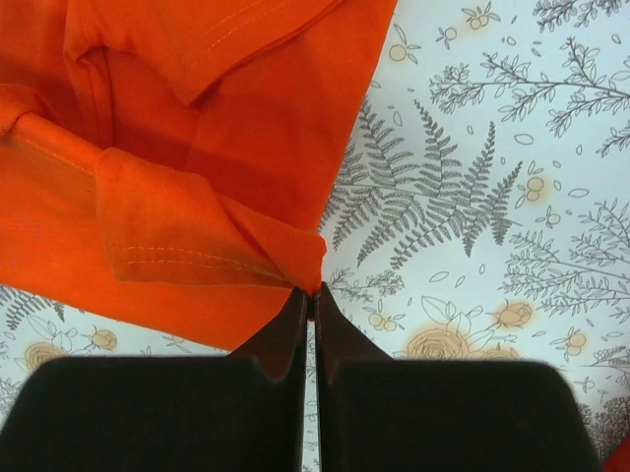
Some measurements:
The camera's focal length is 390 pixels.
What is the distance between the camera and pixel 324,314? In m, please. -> 0.108 metres
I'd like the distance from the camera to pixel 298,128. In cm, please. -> 21.1 centimetres
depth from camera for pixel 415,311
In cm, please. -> 25.0 centimetres
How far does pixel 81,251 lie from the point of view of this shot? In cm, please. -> 23.3 centimetres
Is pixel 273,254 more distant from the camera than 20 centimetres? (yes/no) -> no
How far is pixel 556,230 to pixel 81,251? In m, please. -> 0.284 metres
